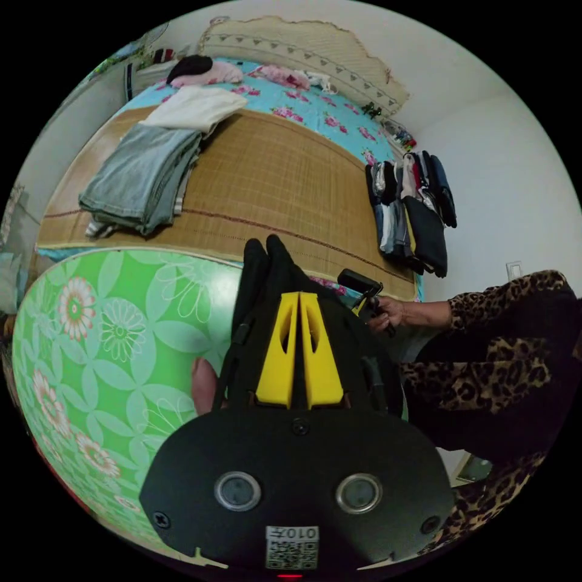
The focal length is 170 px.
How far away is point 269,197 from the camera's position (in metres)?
0.66

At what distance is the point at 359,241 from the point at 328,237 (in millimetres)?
219

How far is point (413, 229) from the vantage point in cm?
73.2

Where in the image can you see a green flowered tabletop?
(115, 339)

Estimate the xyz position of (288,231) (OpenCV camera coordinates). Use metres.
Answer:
(-0.019, -0.280, 0.687)

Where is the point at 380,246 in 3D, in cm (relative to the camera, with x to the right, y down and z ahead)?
(53.2, -31.2, 93.0)

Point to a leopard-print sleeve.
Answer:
(497, 303)

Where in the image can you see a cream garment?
[197, 106]

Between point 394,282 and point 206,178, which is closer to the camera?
point 206,178

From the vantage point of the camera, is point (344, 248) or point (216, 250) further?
point (344, 248)

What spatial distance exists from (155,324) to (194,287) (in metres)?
0.07

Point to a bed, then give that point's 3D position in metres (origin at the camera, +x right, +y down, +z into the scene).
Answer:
[273,176], at (-0.091, -0.565, 0.672)

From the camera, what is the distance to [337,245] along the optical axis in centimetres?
80.4

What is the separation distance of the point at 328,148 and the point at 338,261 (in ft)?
2.73

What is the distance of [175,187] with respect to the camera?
1.355 ft

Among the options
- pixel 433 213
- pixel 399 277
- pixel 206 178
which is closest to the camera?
pixel 206 178

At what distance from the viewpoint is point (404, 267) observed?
42.45 inches

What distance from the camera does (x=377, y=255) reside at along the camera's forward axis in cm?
94.7

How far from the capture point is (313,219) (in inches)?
29.55

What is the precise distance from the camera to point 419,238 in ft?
2.35

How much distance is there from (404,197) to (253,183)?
0.83 m
